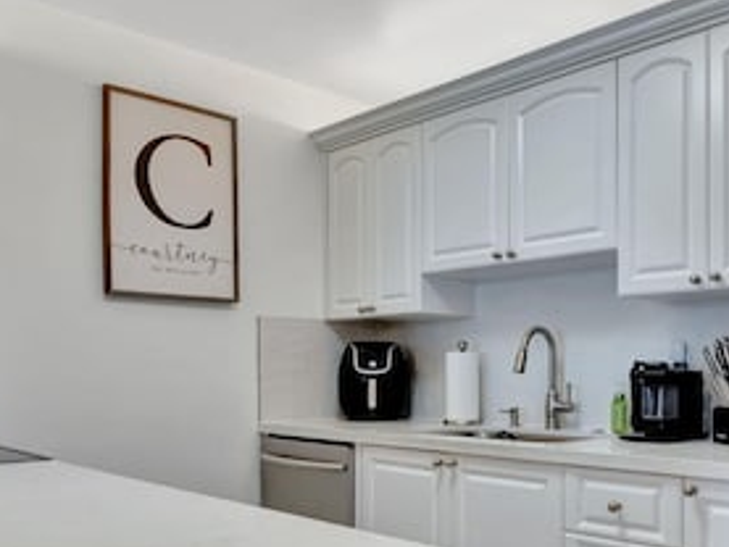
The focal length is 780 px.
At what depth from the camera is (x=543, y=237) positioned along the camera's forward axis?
2624 mm

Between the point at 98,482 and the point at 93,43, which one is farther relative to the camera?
the point at 93,43

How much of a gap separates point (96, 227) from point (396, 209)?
109 cm

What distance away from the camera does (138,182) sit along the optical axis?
3.13 meters

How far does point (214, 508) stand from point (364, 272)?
222cm

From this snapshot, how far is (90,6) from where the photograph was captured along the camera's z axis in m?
3.03

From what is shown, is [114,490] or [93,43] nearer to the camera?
[114,490]

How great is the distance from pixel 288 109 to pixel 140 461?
1.59 meters

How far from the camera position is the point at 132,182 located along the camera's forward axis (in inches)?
123

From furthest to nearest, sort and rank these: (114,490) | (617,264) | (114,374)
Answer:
(114,374)
(617,264)
(114,490)

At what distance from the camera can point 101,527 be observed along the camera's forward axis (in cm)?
114

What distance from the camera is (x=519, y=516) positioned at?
2.21m

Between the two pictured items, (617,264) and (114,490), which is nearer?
(114,490)

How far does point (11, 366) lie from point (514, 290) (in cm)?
179

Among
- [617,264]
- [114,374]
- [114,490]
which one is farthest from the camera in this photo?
[114,374]

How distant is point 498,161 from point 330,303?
3.72 ft

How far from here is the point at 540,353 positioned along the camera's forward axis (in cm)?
298

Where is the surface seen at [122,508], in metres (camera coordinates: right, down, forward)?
(-0.37, 0.37, 1.28)

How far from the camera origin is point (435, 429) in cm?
300

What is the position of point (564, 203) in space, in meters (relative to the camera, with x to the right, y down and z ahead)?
(0.68, -0.23, 2.57)

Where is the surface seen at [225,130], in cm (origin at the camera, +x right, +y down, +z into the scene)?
(-52, -55, 337)

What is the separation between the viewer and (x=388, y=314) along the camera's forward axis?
10.8ft

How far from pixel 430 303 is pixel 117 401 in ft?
3.94
